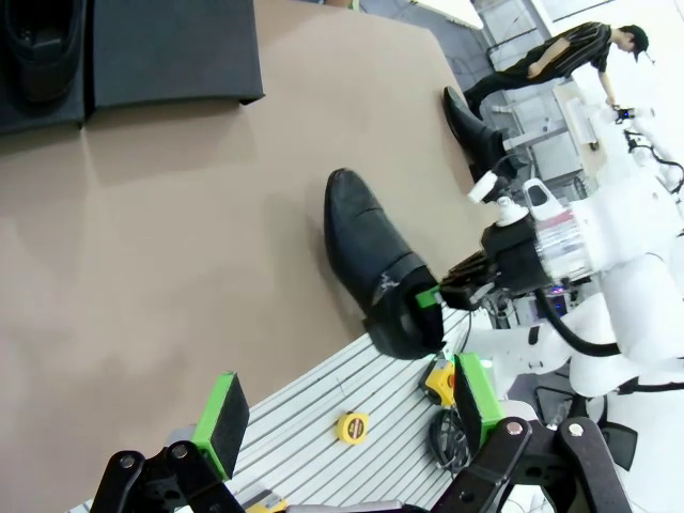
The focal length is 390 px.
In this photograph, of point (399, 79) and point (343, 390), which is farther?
point (399, 79)

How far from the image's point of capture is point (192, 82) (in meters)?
0.382

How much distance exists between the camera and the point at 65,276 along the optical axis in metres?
0.325

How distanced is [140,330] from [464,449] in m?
0.786

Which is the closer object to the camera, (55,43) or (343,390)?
(55,43)

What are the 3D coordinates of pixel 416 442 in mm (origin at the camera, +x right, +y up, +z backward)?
(162, -403, -798)

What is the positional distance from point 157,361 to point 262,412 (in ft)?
0.864

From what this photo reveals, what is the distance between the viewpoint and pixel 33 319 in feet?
0.965

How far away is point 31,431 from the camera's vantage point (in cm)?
26.7

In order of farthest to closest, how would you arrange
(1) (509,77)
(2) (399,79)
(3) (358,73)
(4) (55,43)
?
(1) (509,77), (2) (399,79), (3) (358,73), (4) (55,43)

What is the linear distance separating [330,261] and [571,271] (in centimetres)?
30.6

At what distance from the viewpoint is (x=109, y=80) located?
1.036ft

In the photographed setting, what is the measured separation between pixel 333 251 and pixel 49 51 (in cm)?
40.4

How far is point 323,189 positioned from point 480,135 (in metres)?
0.462

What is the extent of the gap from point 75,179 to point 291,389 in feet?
1.528

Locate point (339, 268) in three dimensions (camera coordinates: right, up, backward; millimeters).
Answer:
(-6, -8, -514)

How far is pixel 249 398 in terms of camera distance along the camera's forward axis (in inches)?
17.20

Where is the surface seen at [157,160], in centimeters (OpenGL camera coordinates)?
(-21.9, 12.0, -41.1)

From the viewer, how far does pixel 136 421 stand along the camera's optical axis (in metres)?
0.345

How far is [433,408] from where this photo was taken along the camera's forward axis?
850 millimetres

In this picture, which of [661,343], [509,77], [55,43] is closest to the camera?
[55,43]

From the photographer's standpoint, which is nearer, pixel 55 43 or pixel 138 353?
pixel 55 43

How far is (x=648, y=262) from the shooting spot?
0.329 meters
